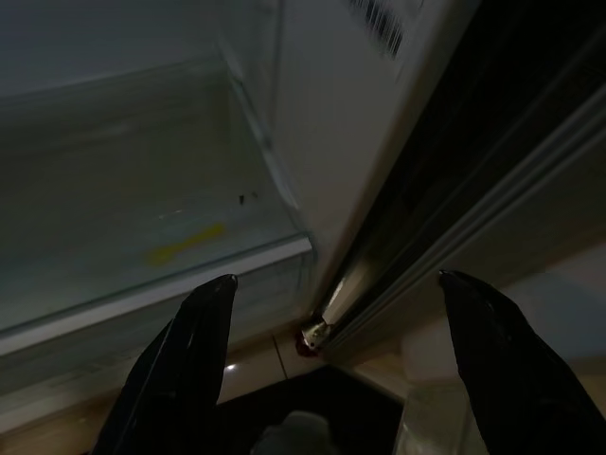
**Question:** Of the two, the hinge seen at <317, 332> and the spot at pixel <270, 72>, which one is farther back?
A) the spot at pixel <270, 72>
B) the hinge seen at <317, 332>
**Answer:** B)

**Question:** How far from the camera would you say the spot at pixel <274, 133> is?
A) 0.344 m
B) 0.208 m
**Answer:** A)

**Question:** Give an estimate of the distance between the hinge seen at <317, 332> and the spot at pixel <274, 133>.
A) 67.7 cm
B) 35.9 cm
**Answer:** B)

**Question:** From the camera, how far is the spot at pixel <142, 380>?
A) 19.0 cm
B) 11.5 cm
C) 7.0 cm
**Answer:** C)

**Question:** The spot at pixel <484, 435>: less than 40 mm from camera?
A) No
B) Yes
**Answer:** A)

